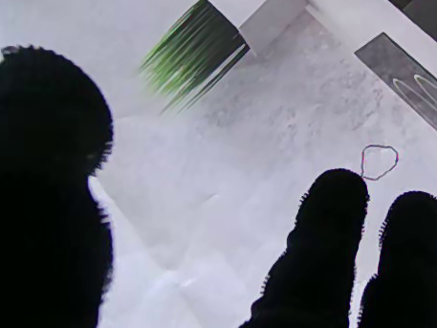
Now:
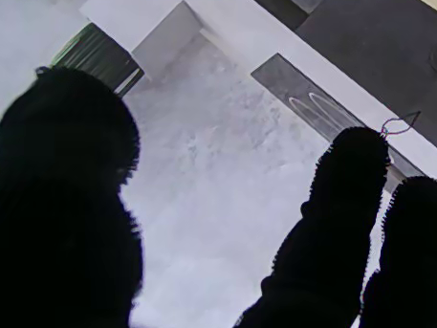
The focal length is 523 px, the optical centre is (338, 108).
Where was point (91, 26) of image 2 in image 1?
[203, 1]
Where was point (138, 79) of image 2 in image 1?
[243, 55]
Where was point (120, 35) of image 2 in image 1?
[230, 11]
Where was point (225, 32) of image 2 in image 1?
[331, 10]
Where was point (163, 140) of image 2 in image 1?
[263, 115]
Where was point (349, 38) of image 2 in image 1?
out of view
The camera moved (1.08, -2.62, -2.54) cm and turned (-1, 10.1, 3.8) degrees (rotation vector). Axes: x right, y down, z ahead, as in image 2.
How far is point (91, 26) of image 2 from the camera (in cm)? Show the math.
In image 1: (203, 1)
Lens distortion: small
Without the rotation = (203, 1) rotated by (1, -10.1, -3.8) degrees = (90, -3)
Shift in y = -3 - 26 = -29 px
Pixels from centre = -3 - 108 = -111 px
Depth = (focal length · move down - pixels from centre · move ahead) / shift = (523 · (-2.62) - (-111) · (-2.54)) / (-29) = (-1370.26 - 281.94) / (-29) = -1652.2 / (-29) = 57.0 cm
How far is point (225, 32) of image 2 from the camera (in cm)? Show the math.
In image 1: (331, 10)
Lens distortion: small
Without the rotation = (331, 10) rotated by (1, -10.1, -3.8) degrees = (230, 2)
Shift in y = 2 - 32 = -30 px
Pixels from centre = 2 - 108 = -106 px
Depth = (focal length · move down - pixels from centre · move ahead) / shift = (523 · (-2.62) - (-106) · (-2.54)) / (-30) = (-1370.26 - 269.24) / (-30) = -1639.5 / (-30) = 54.6 cm
